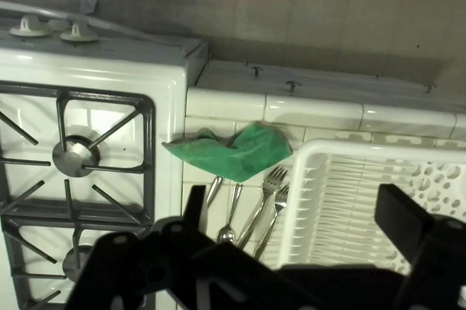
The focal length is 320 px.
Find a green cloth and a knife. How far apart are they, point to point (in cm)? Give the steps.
Green cloth: pixel (236, 155), depth: about 47.6 cm
Knife: pixel (213, 191), depth: about 53.5 cm
Gap in the image plane: about 7.3 cm
Depth gap = 53.5 - 47.6 = 5.9 cm
Straight-line distance = sqrt(gap in the image plane^2 + depth gap^2) = sqrt(7.3^2 + 5.9^2) = 9.4 cm
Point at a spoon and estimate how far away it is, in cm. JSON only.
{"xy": [227, 234], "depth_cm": 56.1}
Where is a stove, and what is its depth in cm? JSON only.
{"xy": [168, 129], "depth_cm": 49.6}
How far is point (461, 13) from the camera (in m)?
1.19
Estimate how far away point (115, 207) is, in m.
0.57
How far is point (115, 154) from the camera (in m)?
0.54
